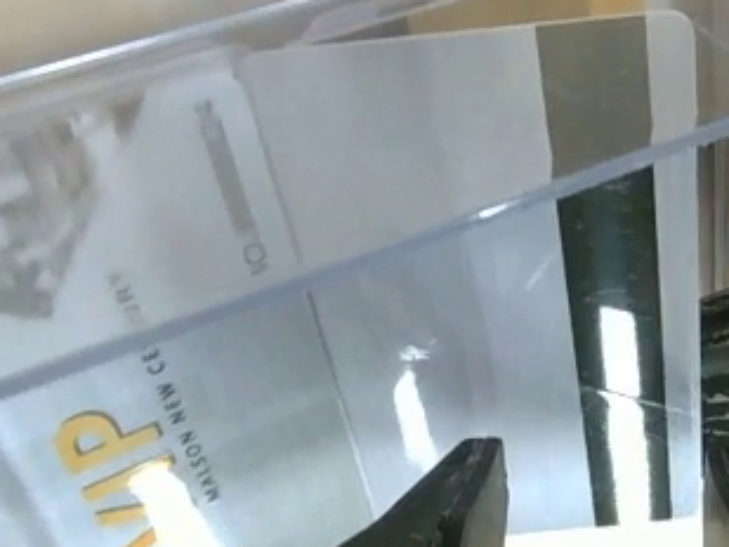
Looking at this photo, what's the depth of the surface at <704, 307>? Along the camera's viewing axis, the surface at <704, 307> is 15.1 centimetres out.
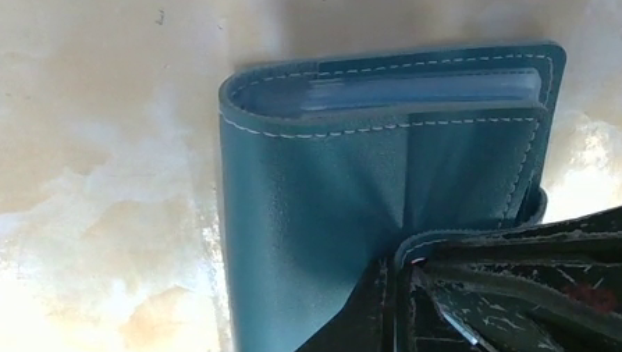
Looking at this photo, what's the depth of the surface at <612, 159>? Along the camera's viewing axis, the surface at <612, 159> is 16.5 centimetres out.
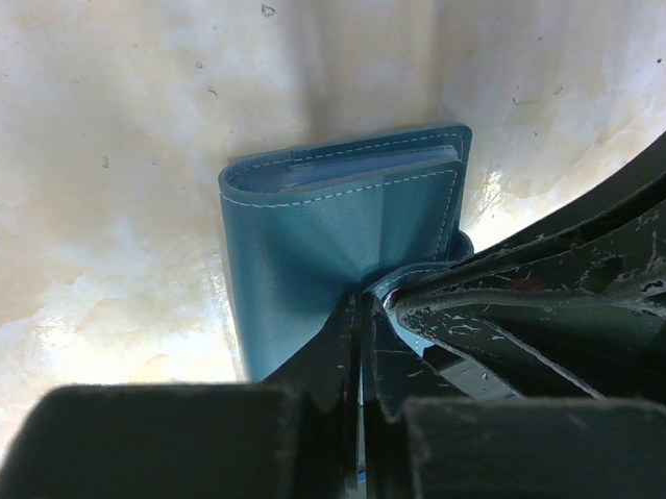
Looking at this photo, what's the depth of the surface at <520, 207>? Along the camera's viewing axis, the surface at <520, 207> is 17.7 centimetres out.
